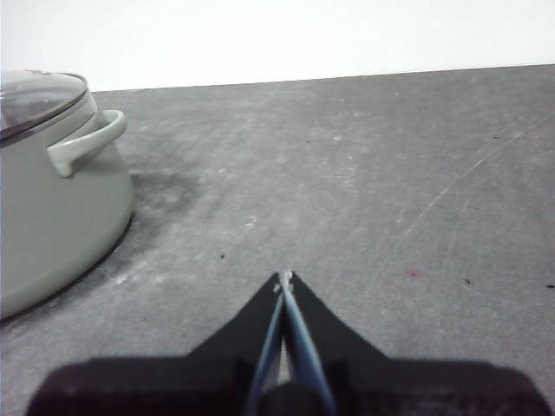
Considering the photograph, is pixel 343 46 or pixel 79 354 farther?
pixel 343 46

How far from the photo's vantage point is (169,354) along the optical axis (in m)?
0.266

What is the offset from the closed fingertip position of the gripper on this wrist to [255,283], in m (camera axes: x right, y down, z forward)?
(-0.023, 0.035, 0.175)

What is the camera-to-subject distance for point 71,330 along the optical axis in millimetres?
292

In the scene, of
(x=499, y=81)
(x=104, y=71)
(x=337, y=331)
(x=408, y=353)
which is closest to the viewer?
(x=337, y=331)

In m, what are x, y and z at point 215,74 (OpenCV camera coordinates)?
(-0.143, -0.276, 0.813)

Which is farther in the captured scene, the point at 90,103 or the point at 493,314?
the point at 90,103

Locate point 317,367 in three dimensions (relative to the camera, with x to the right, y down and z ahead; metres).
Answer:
(0.007, 0.032, 0.077)

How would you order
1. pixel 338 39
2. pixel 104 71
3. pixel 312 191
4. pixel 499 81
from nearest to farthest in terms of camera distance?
pixel 312 191
pixel 499 81
pixel 338 39
pixel 104 71

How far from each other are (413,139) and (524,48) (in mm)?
346

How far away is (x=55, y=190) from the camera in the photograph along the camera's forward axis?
285 millimetres

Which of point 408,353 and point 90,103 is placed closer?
point 408,353

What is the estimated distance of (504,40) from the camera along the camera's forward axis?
0.654m

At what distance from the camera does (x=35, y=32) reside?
85.6cm

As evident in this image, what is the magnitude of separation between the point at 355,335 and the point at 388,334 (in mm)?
182

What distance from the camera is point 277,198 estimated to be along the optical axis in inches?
16.14

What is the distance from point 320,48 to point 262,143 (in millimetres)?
307

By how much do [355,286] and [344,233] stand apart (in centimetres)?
6.5

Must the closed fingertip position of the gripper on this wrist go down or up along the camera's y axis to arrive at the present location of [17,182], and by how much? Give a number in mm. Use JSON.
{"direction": "up", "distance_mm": 42}

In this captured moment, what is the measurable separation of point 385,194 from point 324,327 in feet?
1.035

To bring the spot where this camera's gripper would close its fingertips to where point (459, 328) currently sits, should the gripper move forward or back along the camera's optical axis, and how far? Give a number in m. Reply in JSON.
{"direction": "forward", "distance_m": 0.118}

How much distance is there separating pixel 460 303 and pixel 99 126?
0.308 metres

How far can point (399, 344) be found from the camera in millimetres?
247

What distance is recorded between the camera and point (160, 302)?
0.305m

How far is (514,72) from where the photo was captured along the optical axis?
0.639 metres

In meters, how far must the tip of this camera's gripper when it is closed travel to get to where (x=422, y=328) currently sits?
0.160

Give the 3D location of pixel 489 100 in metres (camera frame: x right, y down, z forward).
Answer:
(0.288, -0.149, 0.552)
